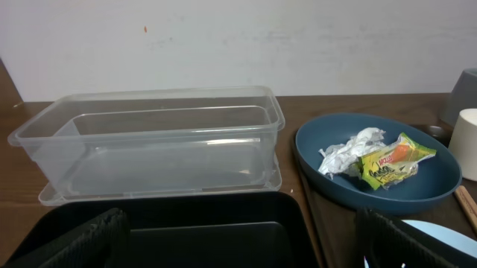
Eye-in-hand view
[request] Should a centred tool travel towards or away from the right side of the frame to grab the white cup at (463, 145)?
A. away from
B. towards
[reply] B.
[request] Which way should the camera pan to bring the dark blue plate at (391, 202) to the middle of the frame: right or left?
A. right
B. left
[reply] A.
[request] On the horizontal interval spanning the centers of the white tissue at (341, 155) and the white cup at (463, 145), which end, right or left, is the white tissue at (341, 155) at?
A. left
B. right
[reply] A.
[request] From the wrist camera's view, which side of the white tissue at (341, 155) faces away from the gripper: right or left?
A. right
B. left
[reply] A.
